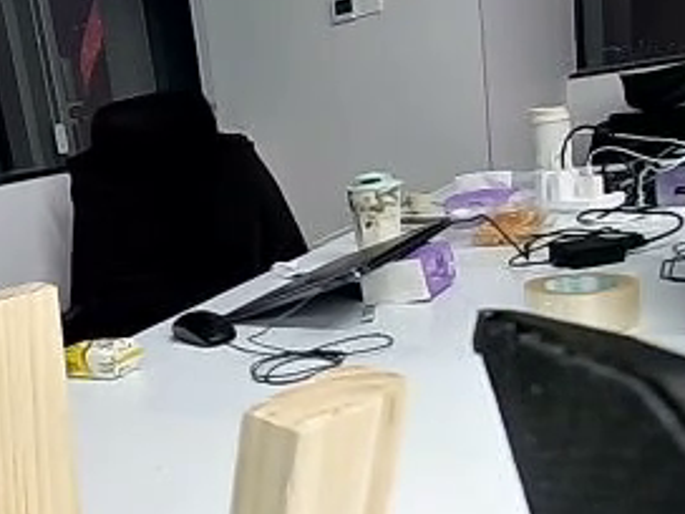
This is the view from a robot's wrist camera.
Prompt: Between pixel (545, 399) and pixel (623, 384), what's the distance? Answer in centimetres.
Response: 1.2 cm

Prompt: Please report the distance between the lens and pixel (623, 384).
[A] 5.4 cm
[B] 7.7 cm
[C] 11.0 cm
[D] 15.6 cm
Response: B

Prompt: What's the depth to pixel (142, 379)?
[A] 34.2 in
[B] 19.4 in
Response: A

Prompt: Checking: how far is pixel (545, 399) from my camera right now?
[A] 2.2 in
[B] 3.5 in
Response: B

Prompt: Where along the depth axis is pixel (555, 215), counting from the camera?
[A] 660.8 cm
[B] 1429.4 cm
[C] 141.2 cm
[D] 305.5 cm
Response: C

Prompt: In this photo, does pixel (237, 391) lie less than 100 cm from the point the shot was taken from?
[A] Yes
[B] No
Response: A

